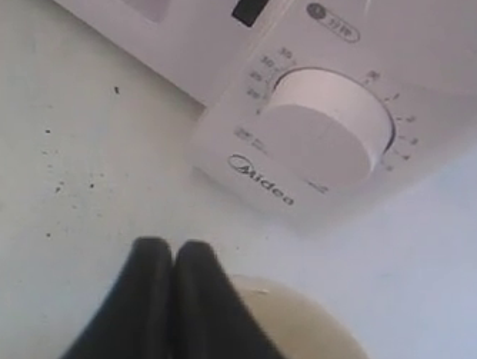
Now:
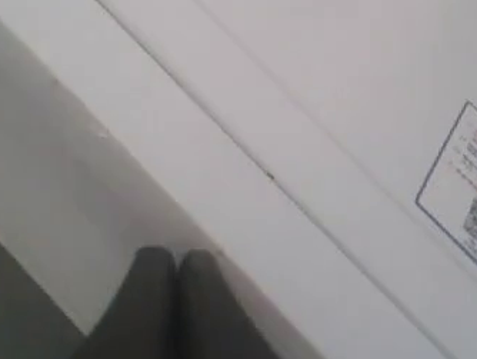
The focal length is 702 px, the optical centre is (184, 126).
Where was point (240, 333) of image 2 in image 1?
on the gripper
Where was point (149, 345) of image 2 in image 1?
on the gripper
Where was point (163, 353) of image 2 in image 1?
on the gripper
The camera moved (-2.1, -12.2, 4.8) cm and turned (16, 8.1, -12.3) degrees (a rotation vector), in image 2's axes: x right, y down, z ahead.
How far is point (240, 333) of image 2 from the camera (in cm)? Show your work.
Same point in image 1: it moves with the camera, so can't triangulate
Depth by eye ≈ 9.1 cm
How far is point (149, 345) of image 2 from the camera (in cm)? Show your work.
Same point in image 1: it moves with the camera, so can't triangulate
Depth by eye ≈ 8.7 cm
